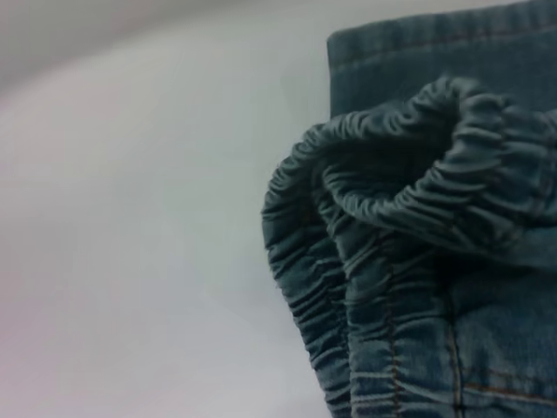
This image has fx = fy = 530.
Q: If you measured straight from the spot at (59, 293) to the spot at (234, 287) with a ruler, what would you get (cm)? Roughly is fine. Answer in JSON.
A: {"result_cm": 8}
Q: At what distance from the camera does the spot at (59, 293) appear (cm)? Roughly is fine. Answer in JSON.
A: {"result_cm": 24}
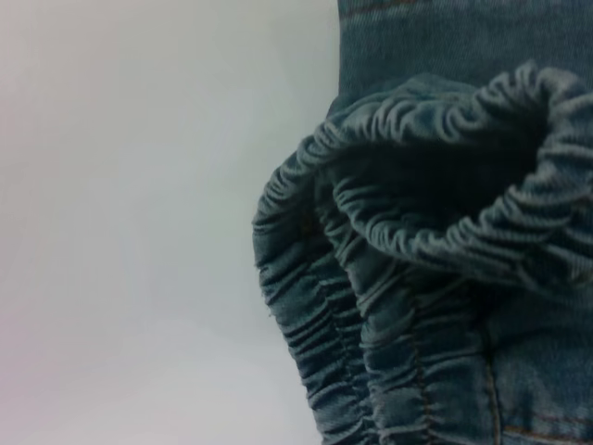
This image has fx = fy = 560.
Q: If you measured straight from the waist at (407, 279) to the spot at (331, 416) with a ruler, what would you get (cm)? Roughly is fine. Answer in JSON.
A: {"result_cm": 5}
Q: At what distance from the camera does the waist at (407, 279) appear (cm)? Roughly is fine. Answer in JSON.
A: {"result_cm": 17}
